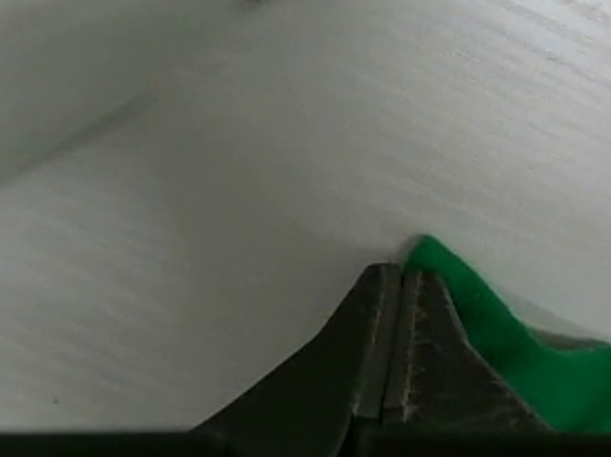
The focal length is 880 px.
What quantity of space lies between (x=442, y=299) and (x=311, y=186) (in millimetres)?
36

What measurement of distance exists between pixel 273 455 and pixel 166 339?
88mm

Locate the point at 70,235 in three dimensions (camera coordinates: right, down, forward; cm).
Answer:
(-3.9, 0.1, 15.4)

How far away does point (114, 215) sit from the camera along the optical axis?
152mm

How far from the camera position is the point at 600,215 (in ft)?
0.483

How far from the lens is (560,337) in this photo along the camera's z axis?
15.5 centimetres

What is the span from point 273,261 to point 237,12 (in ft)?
0.164

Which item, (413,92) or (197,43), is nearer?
(197,43)

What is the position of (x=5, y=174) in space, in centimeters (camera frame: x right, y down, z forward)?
(-4.5, -0.8, 14.1)

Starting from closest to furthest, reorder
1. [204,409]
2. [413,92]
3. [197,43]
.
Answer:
[197,43] → [413,92] → [204,409]

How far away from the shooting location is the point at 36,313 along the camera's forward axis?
0.159 meters

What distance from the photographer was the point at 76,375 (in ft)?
0.532

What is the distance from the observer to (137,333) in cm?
15.9

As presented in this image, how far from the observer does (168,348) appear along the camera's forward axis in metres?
0.159

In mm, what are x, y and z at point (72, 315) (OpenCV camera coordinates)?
(-39, 15, 159)

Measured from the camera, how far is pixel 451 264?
150 millimetres

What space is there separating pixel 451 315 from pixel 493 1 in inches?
2.10

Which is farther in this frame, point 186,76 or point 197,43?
point 186,76

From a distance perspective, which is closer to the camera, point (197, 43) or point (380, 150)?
point (197, 43)

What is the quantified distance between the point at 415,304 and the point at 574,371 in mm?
48

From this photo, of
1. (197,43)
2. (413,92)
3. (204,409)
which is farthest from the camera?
(204,409)

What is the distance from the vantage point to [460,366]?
97 millimetres

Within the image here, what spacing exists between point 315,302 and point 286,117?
33mm
